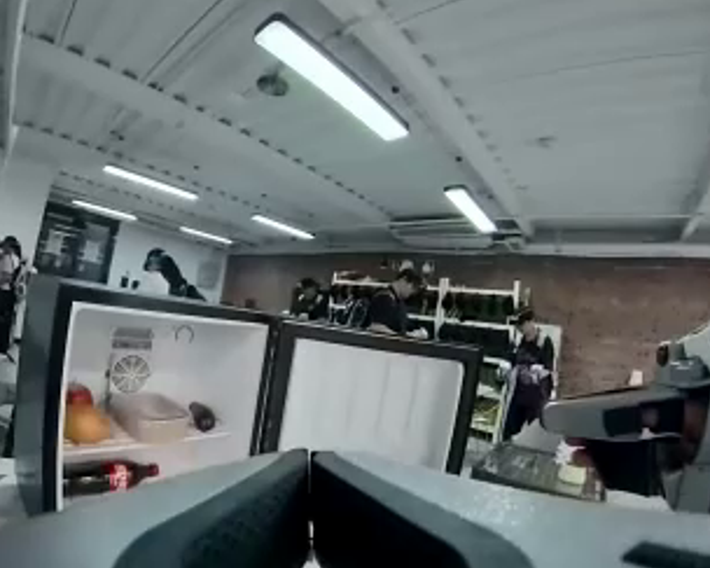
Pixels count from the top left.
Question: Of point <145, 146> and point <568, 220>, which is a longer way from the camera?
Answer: Point <568, 220>.

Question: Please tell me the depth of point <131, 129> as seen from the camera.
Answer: 3.2 meters.

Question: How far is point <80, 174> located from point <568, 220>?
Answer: 6.6 meters.

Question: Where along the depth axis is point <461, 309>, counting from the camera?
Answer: 4.6 meters.

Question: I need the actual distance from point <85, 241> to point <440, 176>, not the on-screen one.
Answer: 4.8 meters.

